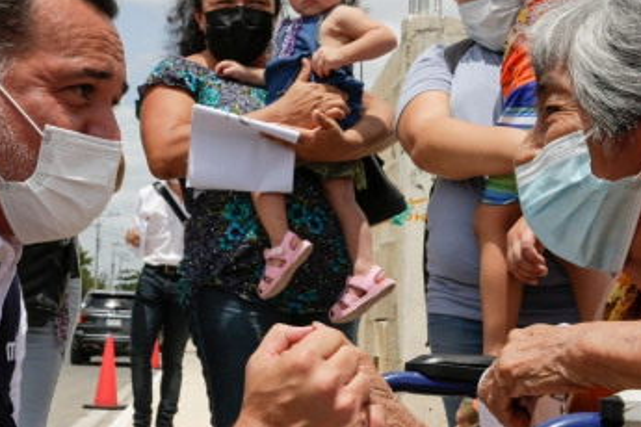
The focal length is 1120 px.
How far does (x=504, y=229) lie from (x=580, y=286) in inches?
10.8

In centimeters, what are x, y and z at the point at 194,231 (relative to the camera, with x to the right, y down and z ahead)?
(-38, 5, 338)

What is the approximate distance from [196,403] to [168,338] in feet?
12.3

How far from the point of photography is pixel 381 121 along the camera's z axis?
3.57 m

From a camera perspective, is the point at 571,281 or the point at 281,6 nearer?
the point at 571,281

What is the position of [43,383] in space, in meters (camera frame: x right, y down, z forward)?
(-0.92, 0.57, 3.70)

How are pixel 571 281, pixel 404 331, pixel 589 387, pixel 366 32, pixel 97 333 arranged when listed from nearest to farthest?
pixel 589 387 → pixel 571 281 → pixel 366 32 → pixel 404 331 → pixel 97 333

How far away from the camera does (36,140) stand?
1856 mm

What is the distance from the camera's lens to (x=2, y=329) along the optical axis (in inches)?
78.4

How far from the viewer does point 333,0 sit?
402 centimetres

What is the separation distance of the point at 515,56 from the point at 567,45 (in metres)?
1.03

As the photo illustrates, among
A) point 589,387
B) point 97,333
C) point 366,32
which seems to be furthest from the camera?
point 97,333

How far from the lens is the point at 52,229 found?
194 cm

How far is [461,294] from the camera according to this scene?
327 cm

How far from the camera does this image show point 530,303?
319 centimetres

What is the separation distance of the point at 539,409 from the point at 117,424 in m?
7.80

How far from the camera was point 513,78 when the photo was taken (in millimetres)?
3088

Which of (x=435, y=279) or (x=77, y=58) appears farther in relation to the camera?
(x=435, y=279)

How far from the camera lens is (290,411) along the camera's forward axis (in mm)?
1603

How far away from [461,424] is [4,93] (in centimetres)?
123

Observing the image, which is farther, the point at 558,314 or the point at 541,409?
the point at 558,314

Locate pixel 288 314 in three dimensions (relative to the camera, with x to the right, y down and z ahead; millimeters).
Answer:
(-92, 295, 3251)

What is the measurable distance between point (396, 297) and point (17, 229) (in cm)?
606
